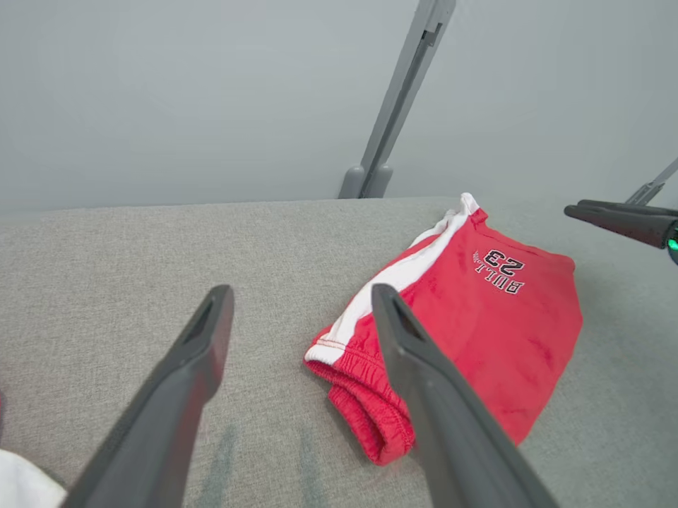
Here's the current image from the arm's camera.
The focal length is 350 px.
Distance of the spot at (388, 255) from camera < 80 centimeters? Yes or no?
yes
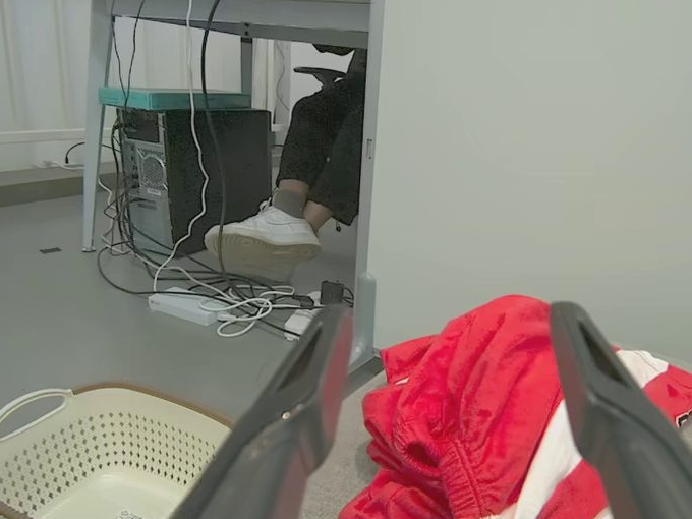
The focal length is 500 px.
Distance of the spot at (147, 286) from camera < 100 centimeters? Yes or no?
no
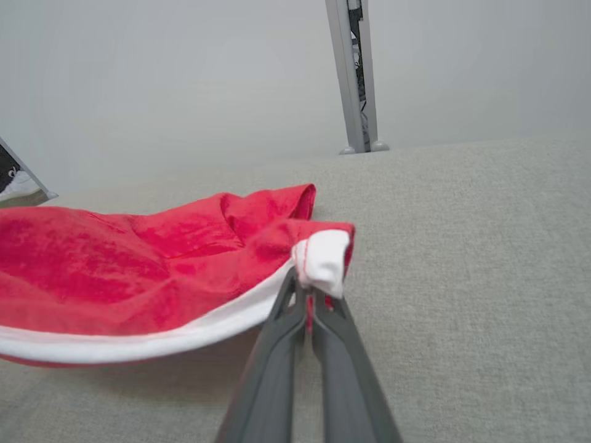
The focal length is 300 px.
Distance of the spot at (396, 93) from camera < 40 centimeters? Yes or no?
no
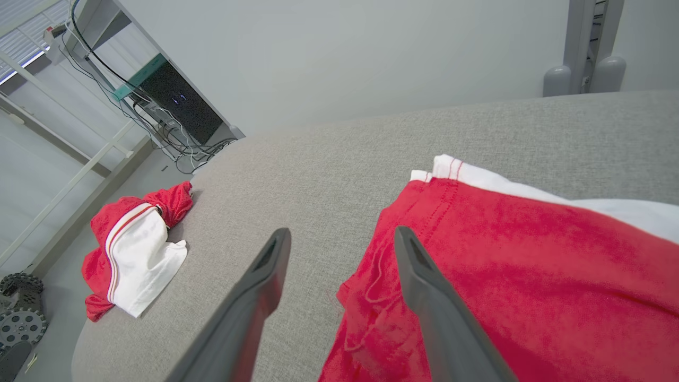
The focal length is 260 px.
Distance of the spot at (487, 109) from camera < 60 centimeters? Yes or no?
yes
